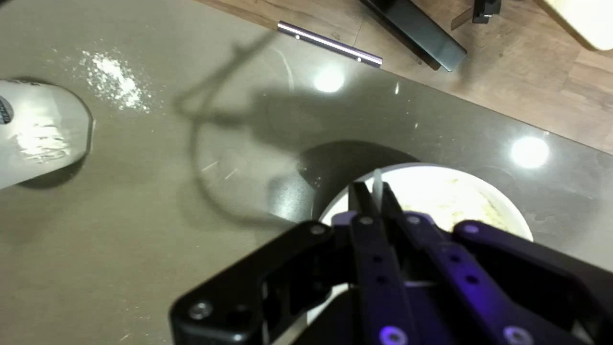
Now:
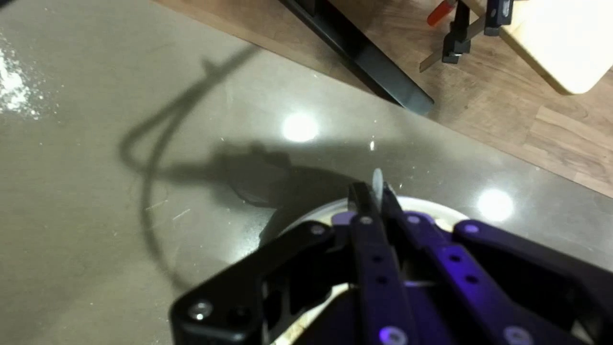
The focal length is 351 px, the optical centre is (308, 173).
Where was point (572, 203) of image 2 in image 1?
[577, 161]
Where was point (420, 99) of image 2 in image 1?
[452, 50]
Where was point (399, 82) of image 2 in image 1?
[431, 33]
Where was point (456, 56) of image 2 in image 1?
[486, 17]
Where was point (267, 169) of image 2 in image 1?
[323, 143]
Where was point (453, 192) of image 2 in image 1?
[474, 156]
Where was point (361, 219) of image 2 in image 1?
on the gripper
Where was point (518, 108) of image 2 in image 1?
[557, 52]
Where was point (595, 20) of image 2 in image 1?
out of view
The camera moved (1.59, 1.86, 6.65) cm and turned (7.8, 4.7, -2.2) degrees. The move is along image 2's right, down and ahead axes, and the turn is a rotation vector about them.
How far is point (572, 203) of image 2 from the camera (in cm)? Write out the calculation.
Same point in image 1: (577, 161)
Lens distortion: small
Corrected for the turn = (577, 161) rotated by (-7.8, -4.7, 2.2) degrees = (535, 218)
Disparity in x = 535 - 572 = -37 px
Pixels from centre = 535 - 308 = 227 px
Depth = (focal length * move right - pixels from centre * move ahead) / disparity = (351 * 1.59 - 227 * 6.65) / (-37) = (558.09 - 1509.55) / (-37) = -951.46 / (-37) = 25.7 cm
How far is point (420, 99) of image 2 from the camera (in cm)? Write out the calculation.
Same point in image 1: (452, 50)
Lens distortion: small
Corrected for the turn = (452, 50) rotated by (-7.8, -4.7, 2.2) degrees = (418, 109)
Disparity in y = 109 - 99 = 10 px
Pixels from centre = 109 - 173 = -64 px
Depth = (focal length * move down - pixels from centre * move ahead) / disparity = (351 * 1.86 - (-64) * 6.65) / 10 = (652.86 - (-425.6)) / 10 = 1078.46 / 10 = 107.8 cm
